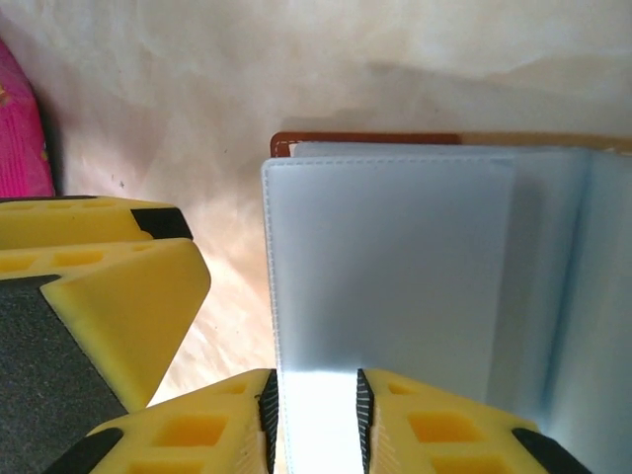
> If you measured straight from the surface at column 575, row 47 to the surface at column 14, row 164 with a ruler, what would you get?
26.4 cm.
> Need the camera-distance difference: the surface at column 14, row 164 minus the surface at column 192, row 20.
8.1 cm.
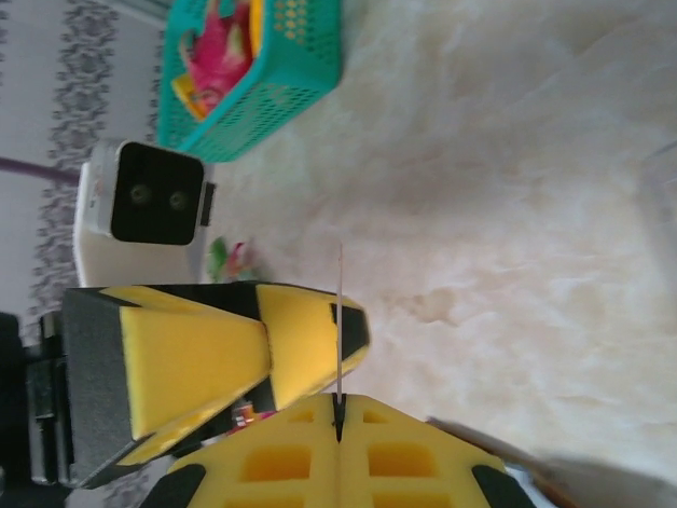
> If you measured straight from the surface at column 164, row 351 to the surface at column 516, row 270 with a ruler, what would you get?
22.2 cm.
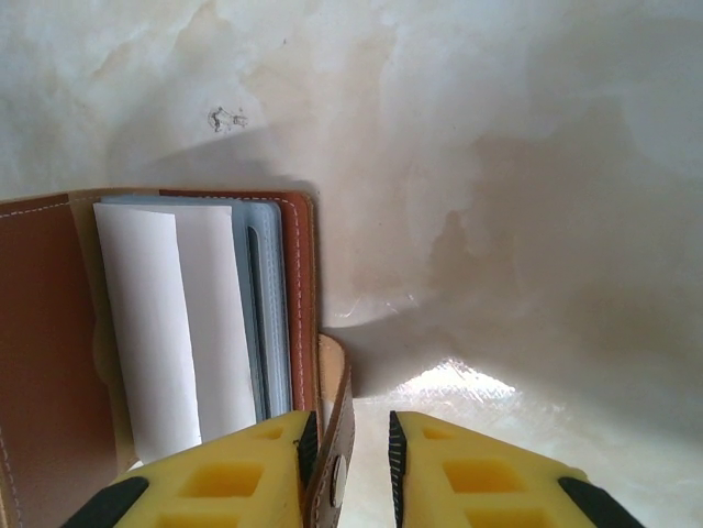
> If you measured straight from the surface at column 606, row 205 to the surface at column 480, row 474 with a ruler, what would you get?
5.8 cm.
